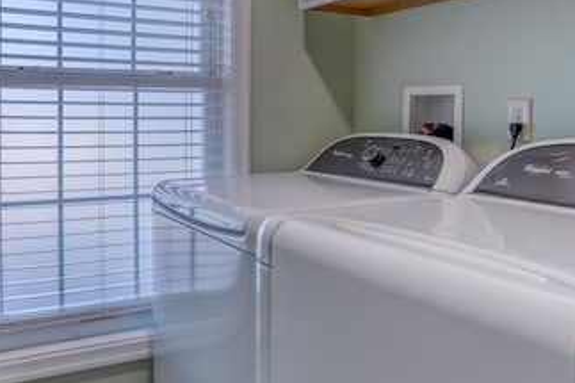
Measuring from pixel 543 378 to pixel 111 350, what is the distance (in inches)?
58.1

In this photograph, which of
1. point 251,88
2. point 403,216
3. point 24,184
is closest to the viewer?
point 403,216

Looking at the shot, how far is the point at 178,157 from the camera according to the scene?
75.1 inches

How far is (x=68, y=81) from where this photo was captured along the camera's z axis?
1.68m

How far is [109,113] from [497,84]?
117 cm

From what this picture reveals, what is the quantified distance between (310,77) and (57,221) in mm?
998

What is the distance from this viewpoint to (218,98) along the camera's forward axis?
1.95 m

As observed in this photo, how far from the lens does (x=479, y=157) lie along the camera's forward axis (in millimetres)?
1693

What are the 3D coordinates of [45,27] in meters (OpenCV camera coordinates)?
(-0.71, -0.48, 1.61)

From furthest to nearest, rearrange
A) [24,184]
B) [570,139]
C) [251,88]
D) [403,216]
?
[251,88]
[24,184]
[570,139]
[403,216]

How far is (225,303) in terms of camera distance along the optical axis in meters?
1.25

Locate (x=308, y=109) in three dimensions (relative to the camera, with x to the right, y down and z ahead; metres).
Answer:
(0.08, -0.31, 2.09)

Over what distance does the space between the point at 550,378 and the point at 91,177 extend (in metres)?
1.46

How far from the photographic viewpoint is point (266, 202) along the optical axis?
4.20ft

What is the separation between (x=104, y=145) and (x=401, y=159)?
2.99ft

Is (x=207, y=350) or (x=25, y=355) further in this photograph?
(x=25, y=355)

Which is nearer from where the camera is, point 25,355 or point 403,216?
point 403,216

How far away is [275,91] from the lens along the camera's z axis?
2.01 metres

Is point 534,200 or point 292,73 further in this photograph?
point 292,73

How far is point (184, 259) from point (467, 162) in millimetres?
787

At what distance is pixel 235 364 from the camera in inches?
48.7

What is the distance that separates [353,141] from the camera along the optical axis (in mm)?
1895

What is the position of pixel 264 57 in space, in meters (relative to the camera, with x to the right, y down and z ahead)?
(-0.08, -0.48, 1.97)
